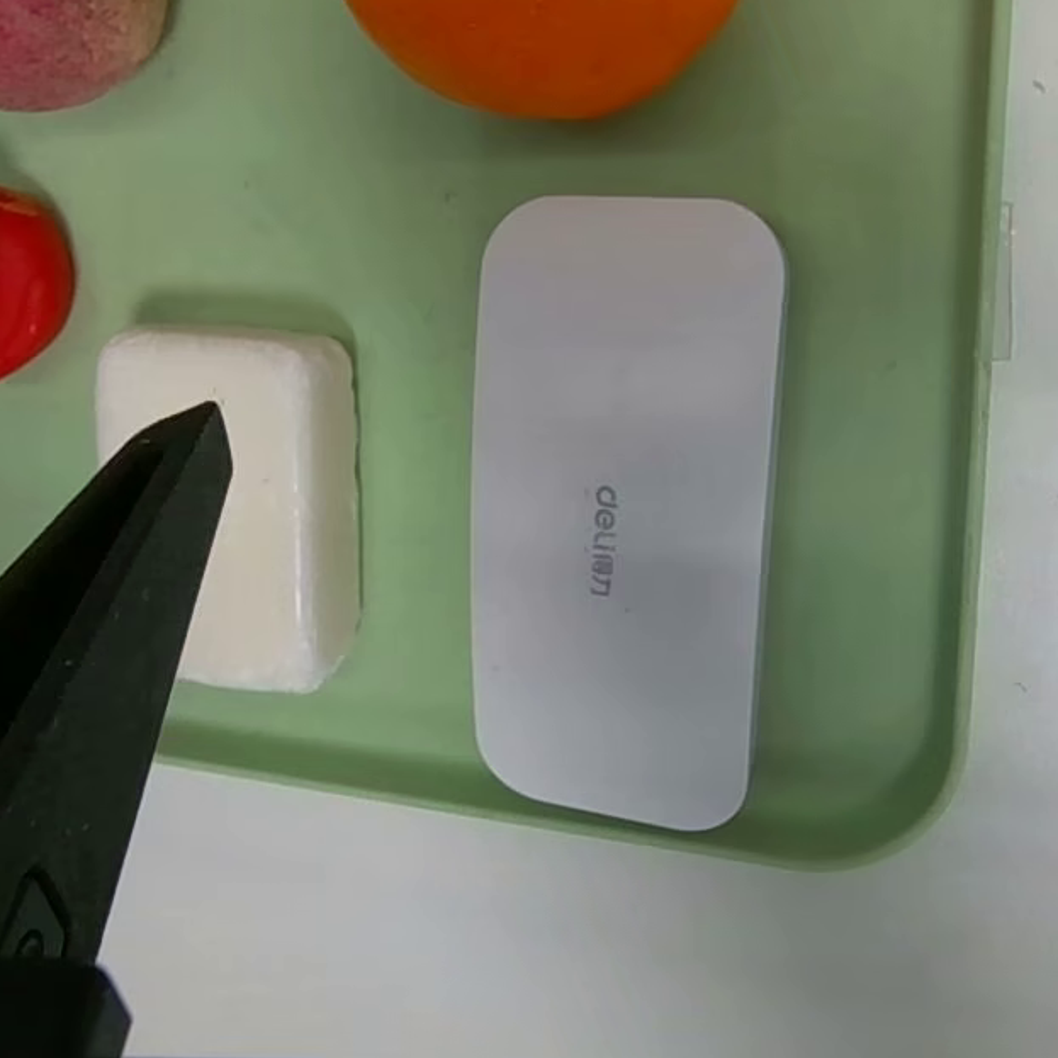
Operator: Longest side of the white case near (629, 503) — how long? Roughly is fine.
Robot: 5 in.
